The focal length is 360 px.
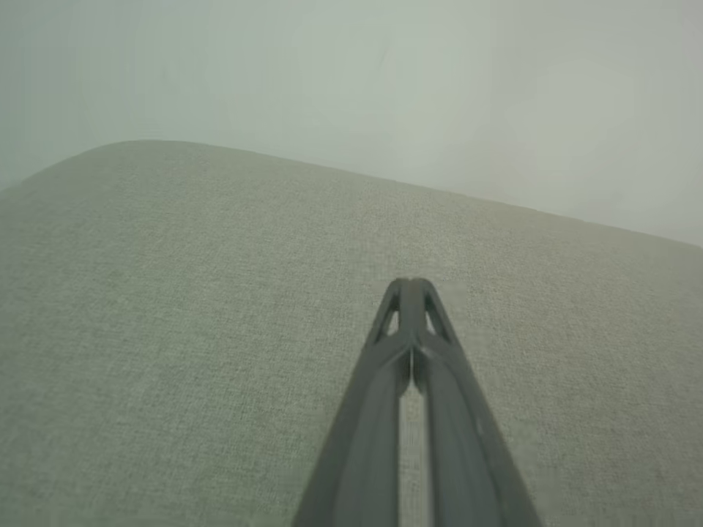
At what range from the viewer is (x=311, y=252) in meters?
0.28

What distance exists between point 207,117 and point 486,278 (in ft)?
1.78

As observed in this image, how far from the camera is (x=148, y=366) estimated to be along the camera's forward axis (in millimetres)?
195

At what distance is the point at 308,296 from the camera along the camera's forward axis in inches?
9.52

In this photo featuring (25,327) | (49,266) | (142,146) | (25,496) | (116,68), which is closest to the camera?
(25,496)

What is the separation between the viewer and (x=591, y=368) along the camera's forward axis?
21.0cm

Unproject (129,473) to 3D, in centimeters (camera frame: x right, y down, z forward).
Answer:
(-9.4, 8.9, 15.5)

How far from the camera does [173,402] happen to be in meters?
0.18

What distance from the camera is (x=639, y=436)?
176mm

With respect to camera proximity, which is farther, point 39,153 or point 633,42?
point 39,153

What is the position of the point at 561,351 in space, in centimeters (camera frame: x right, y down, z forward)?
(14.1, 5.9, 21.9)

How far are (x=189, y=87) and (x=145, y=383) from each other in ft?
1.80

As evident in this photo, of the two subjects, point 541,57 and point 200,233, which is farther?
point 541,57

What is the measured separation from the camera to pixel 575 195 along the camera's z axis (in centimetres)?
60.3

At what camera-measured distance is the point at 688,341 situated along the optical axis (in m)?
0.24

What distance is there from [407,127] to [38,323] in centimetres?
52.6

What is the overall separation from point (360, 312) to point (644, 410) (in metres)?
0.19

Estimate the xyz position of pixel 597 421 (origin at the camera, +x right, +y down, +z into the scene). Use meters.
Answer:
(0.142, 0.091, 0.182)

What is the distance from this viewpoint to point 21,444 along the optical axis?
6.33 inches

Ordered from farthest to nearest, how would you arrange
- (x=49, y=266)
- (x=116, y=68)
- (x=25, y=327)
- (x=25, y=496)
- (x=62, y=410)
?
(x=116, y=68) > (x=49, y=266) > (x=25, y=327) > (x=62, y=410) > (x=25, y=496)

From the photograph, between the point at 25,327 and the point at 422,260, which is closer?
the point at 25,327

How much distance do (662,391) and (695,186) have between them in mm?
599

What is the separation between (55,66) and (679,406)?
0.88 meters
